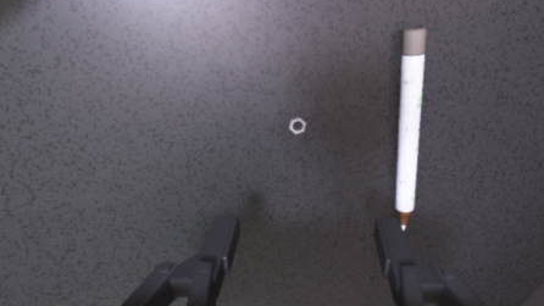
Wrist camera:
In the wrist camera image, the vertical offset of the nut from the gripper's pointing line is 0.017 meters up.
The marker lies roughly 0.105 meters from the fingertips.
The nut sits 0.222 meters from the camera.
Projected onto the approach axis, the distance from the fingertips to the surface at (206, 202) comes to 0.059 meters.
